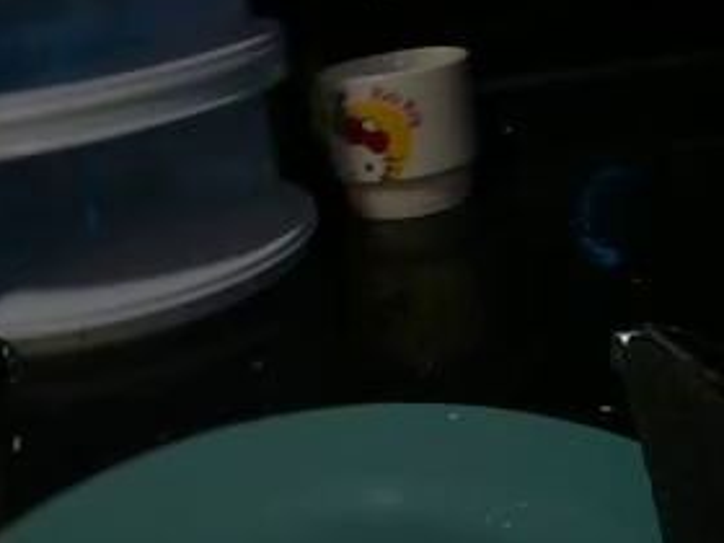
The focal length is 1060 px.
Input: Depth of pixel (541,458) from the viewer?
Output: roughly 0.312 m
Input: how about pixel (241,252), is it farther than 0.69 m from the camera
Output: no
Input: Please report the distance between the lens and pixel (303,482).
Output: roughly 0.327 m
Input: Find out if pixel (205,404) is farther than 0.92 m from the camera
Output: no
Input: I'm trying to tell which is farther from the camera, pixel (461,451) or pixel (91,120).
Output: pixel (91,120)
Input: Does pixel (161,479) fall at a range of less than 0.4 m from the camera?
Output: yes
Input: Tell me the distance between pixel (161,479) and pixel (241,252).
Output: roughly 0.203 m
